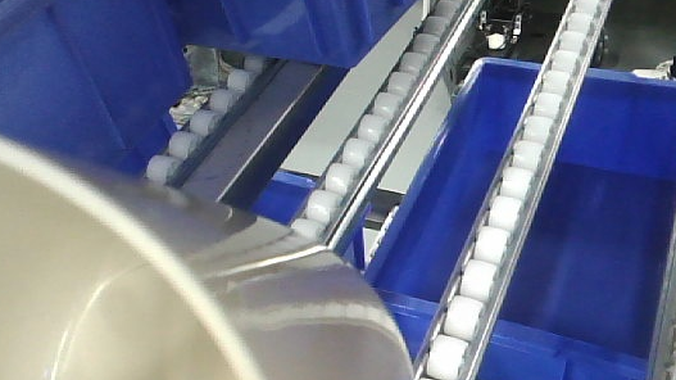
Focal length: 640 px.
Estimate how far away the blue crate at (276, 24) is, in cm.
62.2
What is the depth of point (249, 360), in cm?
6.9
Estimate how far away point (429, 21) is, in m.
0.718
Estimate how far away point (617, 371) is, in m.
0.679
